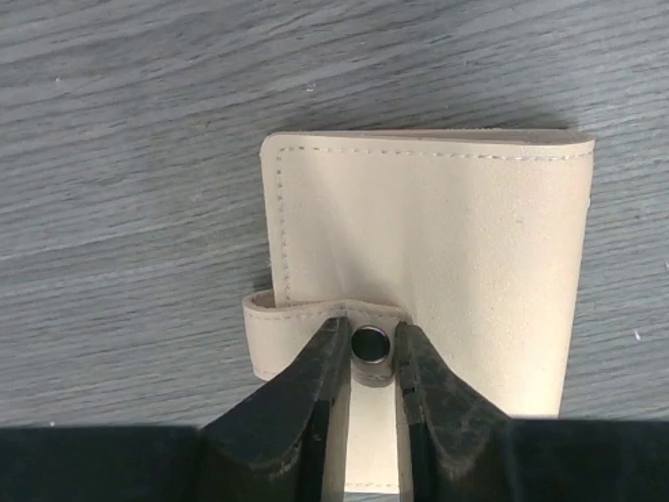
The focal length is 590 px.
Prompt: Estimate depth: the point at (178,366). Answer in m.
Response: Approximately 0.172 meters

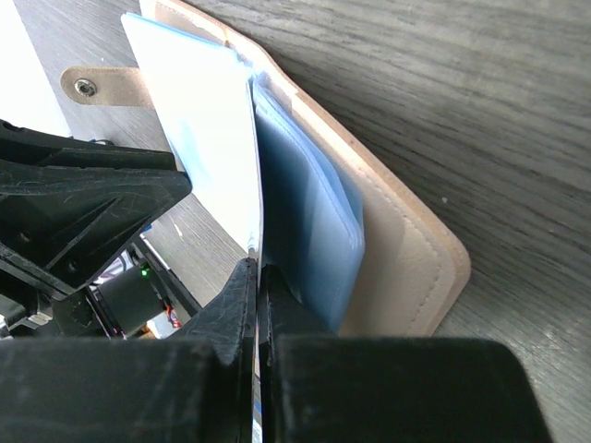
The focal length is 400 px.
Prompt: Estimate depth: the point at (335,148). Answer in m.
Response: Approximately 0.099 meters

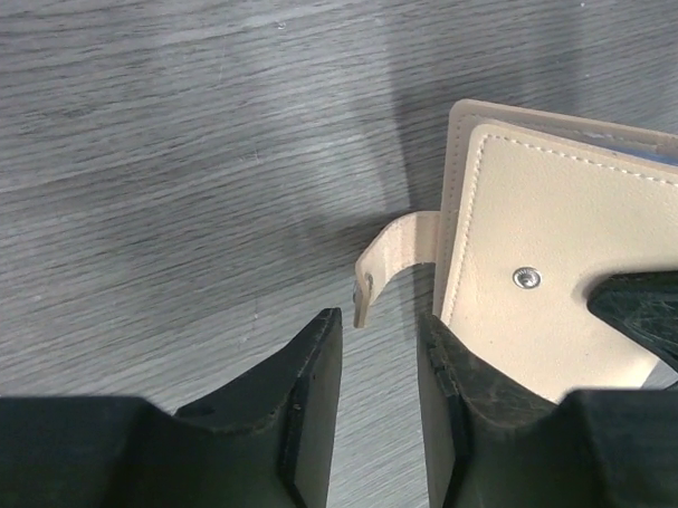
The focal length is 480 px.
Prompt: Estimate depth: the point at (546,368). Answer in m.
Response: Approximately 0.165 meters

